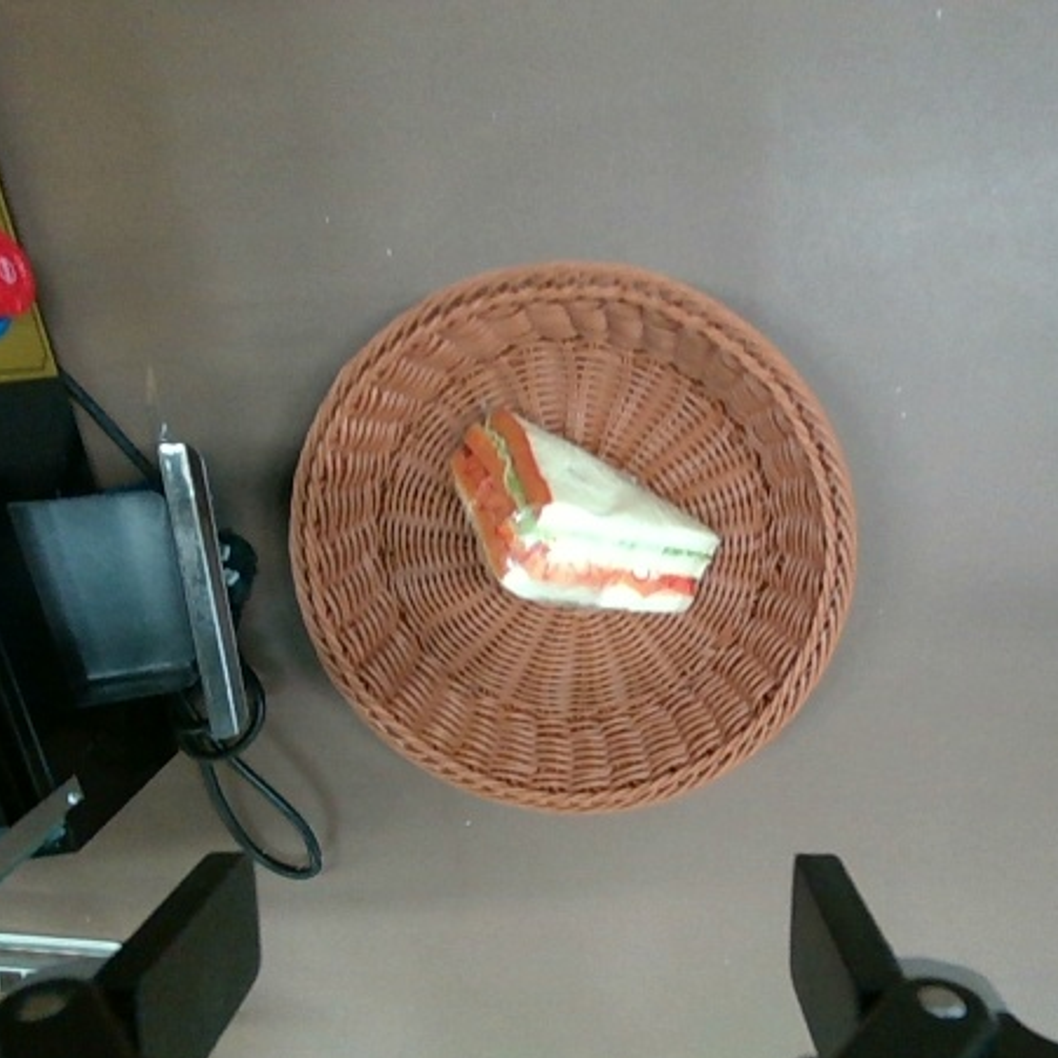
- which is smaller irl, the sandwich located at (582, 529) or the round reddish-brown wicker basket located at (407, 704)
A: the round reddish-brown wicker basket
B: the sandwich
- B
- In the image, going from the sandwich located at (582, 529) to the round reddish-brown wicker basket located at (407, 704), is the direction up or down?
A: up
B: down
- B
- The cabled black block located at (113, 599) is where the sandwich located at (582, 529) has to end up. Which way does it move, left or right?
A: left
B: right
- A
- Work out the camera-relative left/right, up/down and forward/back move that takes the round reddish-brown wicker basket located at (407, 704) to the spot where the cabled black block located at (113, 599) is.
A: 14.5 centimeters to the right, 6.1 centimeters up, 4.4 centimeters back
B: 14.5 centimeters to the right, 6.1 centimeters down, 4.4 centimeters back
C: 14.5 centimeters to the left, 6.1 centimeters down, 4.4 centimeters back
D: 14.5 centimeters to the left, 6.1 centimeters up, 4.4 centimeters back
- D
